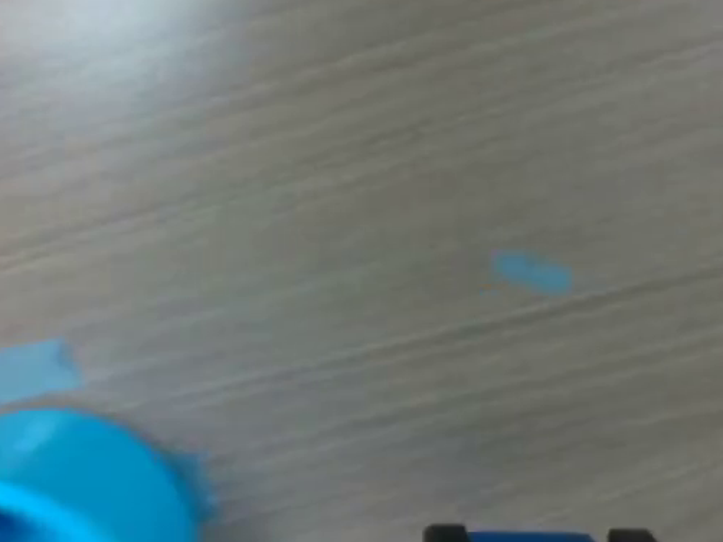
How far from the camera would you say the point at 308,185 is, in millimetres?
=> It's 259 mm away.
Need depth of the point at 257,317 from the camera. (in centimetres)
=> Estimated at 26.7 cm.
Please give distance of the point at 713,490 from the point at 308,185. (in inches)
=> ~6.2 in
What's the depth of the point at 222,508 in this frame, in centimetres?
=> It's roughly 27.9 cm from the lens.
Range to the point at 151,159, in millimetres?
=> Maybe 258 mm.
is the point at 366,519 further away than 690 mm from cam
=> no
